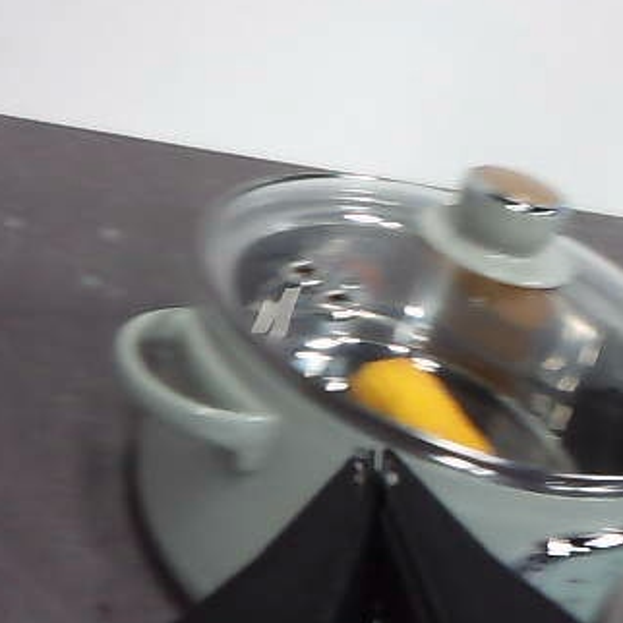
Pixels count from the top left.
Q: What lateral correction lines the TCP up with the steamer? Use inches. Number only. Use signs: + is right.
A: -2.1
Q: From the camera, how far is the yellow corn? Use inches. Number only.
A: 15.7
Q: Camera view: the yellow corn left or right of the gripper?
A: right
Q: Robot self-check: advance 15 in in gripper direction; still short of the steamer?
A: no
